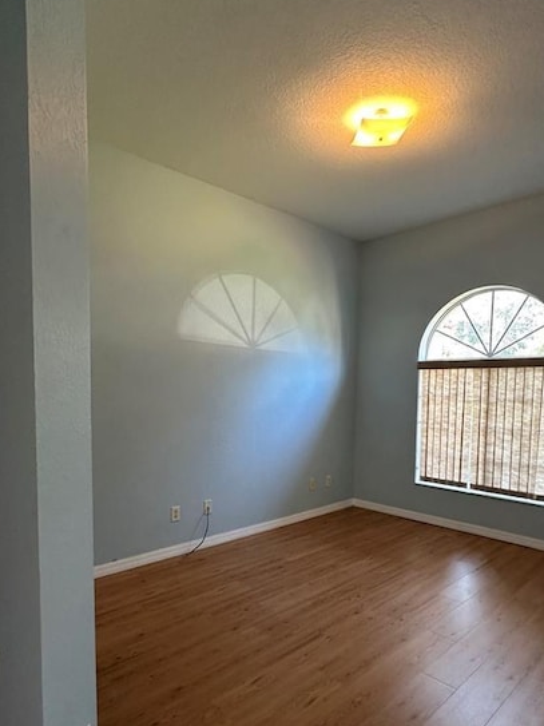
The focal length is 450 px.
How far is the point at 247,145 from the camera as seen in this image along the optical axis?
3269mm

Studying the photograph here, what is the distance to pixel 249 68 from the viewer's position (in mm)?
2529

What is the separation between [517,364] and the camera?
4.01 m

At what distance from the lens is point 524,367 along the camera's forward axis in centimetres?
397

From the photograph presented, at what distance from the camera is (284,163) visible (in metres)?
3.53

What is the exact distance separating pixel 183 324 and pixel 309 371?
1514mm

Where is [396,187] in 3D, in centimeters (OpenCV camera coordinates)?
(102, -139, 391)

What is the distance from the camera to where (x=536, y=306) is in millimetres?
4021

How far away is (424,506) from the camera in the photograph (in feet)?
14.6

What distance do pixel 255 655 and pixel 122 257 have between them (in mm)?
2685

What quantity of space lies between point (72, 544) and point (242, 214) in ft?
11.5

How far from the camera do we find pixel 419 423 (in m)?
4.62

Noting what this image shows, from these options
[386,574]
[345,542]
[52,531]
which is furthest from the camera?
[345,542]

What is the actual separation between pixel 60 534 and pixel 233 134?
283cm

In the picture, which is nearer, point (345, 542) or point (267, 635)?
point (267, 635)

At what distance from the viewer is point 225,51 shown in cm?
242

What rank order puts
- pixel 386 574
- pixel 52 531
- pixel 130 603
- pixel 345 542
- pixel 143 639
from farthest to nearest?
pixel 345 542
pixel 386 574
pixel 130 603
pixel 143 639
pixel 52 531

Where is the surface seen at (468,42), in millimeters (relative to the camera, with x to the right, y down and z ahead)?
(924, -1472, 2331)

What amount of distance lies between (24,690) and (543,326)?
14.2 feet

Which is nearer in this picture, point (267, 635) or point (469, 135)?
point (267, 635)

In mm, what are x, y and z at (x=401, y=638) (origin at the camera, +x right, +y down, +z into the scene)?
(705, 1504, 2257)

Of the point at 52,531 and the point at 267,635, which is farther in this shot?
the point at 267,635

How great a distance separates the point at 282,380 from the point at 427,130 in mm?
2257
